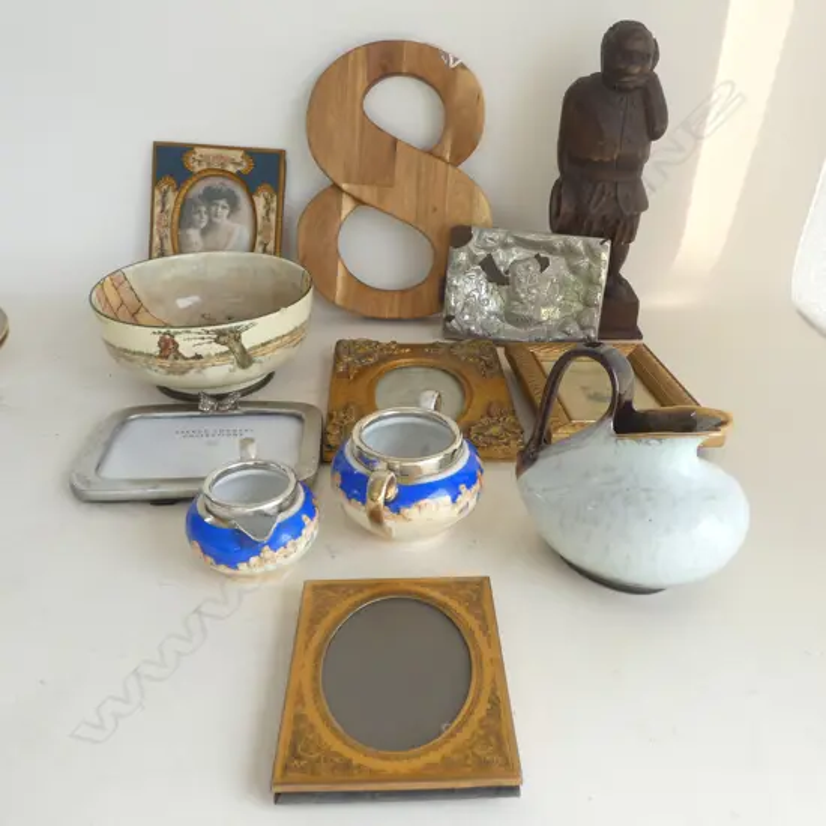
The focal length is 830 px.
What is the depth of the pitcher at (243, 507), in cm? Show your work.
Opposite edges: (294, 470), (206, 563)
Physical size: about 8.9 cm
Size in the image = sqrt((294 - 206)^2 + (563 - 470)^2) = 128 px
Depth = focal length * physical size / size in the image = 830 * 8.9 / 128 = 57.7 cm
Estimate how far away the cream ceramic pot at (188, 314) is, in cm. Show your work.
Opposite edges: (91, 309), (311, 309)
Physical size: about 21.6 cm
Size in the image = 311 - 91 = 220 px
Depth = focal length * physical size / size in the image = 830 * 21.6 / 220 = 81.5 cm
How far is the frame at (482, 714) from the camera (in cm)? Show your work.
Opposite edges: (273, 764), (520, 762)
Physical size: about 14.2 cm
Size in the image = sqrt((520 - 273)^2 + (764 - 762)^2) = 247 px
Depth = focal length * physical size / size in the image = 830 * 14.2 / 247 = 47.7 cm
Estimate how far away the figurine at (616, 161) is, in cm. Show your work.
Opposite edges: (640, 22), (599, 336)
Physical size: about 33.6 cm
Size in the image = sqrt((640 - 599)^2 + (336 - 22)^2) = 317 px
Depth = focal length * physical size / size in the image = 830 * 33.6 / 317 = 88.0 cm
